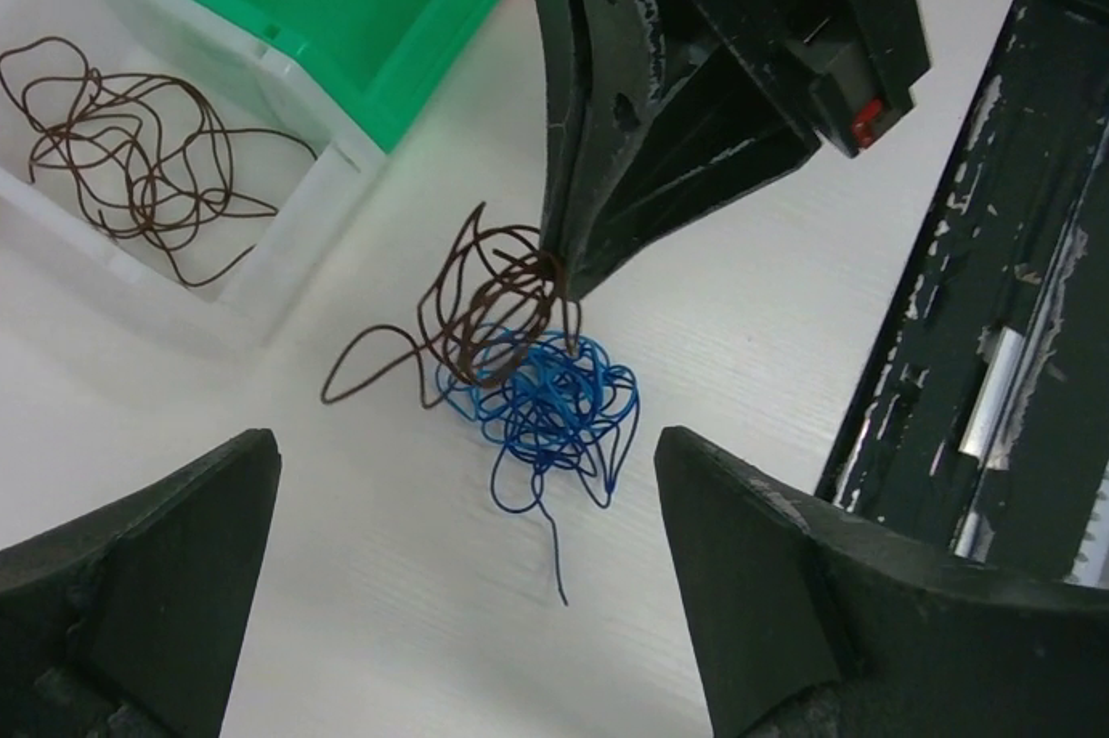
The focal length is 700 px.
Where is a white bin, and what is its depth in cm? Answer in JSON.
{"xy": [111, 8], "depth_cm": 34.8}
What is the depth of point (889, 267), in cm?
36.1
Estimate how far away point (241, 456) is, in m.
0.13
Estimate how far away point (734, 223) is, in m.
0.37
